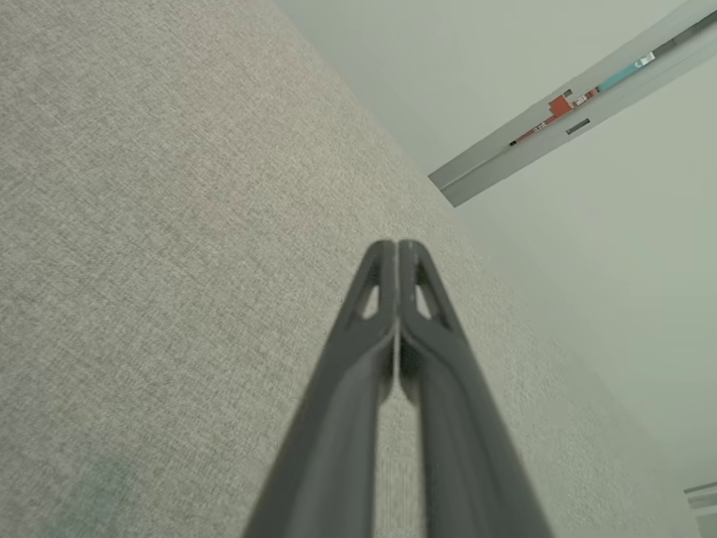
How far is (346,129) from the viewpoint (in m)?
0.363

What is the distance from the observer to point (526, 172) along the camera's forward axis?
759 millimetres

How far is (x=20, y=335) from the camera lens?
0.150 meters

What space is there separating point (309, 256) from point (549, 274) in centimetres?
71.0

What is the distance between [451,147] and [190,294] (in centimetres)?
63.3

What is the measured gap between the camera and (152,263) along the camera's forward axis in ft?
0.626

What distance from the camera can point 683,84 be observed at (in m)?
0.635

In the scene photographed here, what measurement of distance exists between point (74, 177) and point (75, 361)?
2.72 inches

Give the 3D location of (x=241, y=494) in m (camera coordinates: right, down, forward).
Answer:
(-0.041, 0.080, 0.181)

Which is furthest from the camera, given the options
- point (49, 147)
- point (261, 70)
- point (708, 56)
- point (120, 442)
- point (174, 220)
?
point (708, 56)

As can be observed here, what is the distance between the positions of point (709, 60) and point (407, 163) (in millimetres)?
500

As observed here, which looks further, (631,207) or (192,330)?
(631,207)

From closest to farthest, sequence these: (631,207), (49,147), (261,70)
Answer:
(49,147)
(261,70)
(631,207)

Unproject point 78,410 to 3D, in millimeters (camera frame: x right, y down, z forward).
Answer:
(-85, 43, 154)

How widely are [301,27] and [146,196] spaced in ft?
1.920

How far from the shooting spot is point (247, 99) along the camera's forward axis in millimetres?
283

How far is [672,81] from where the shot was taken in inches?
24.97

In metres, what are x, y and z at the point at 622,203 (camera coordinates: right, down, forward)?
(0.422, -0.106, 0.758)

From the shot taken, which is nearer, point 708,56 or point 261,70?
point 261,70

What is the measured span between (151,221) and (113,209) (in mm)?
15

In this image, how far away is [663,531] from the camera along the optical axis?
0.493 m

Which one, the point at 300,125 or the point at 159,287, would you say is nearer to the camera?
the point at 159,287

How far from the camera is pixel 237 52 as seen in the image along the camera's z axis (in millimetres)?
301
